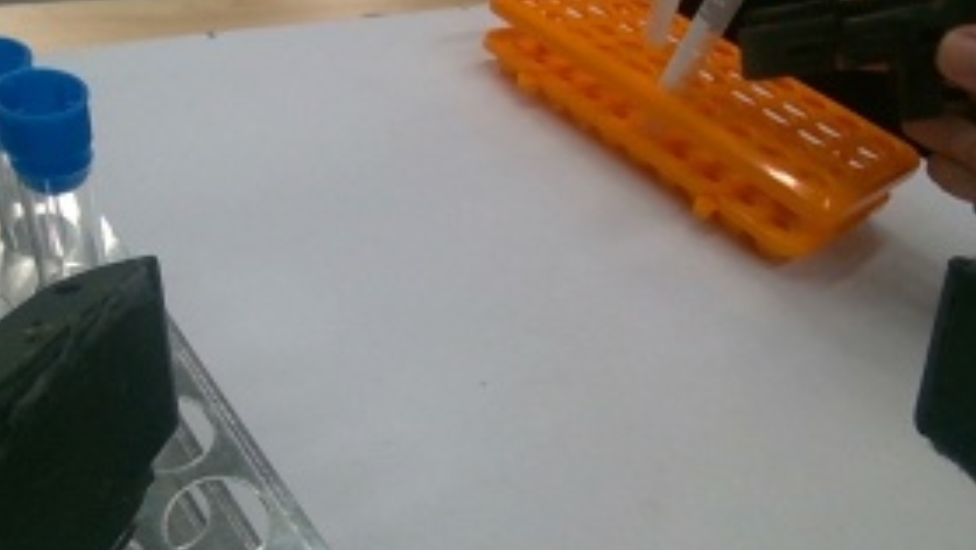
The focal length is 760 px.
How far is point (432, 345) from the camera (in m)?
0.292
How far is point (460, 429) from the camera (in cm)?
26.5
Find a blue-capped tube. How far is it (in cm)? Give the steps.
Pixel: (40, 96)
Endpoints: (19, 181), (93, 160)
Span in pixels = √((93 − 19)² + (181 − 160)²) = 77 px
True span ≈ 1.4 cm
Distance = focal length × true span / span in pixels = 760 × 1.4 / 77 = 13.8 cm
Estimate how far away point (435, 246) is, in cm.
33.9
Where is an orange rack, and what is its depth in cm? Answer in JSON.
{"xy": [781, 166], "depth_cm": 37.2}
